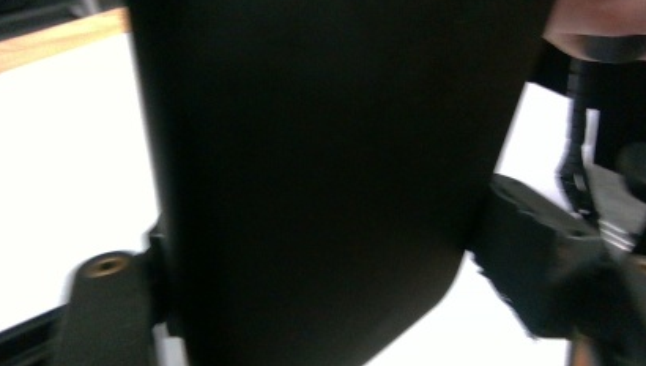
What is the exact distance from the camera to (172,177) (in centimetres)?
4.9

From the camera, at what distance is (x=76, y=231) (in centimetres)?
22.2

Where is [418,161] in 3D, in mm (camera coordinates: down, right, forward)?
(-4, 20, 70)

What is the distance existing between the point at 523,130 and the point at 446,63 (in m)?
0.37

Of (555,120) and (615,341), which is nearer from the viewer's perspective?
(615,341)

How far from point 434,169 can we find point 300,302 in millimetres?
40

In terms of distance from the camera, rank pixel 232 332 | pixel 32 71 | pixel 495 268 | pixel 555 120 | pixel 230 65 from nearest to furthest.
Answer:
pixel 230 65
pixel 232 332
pixel 495 268
pixel 32 71
pixel 555 120

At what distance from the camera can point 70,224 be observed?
0.23 metres

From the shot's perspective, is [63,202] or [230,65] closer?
[230,65]

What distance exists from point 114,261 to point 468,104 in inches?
3.16

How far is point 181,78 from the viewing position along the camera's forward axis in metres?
0.04

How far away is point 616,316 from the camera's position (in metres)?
0.06

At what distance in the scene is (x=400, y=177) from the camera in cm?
7.0

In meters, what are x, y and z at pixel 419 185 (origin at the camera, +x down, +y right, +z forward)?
(0.001, 0.021, 0.074)

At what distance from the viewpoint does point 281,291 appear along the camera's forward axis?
65mm

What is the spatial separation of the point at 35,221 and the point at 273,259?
0.24m

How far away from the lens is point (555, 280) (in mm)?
74

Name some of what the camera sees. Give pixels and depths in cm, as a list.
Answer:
- white desk (68, 150): 26.5 cm
- broad black phone case (322, 164): 5.8 cm
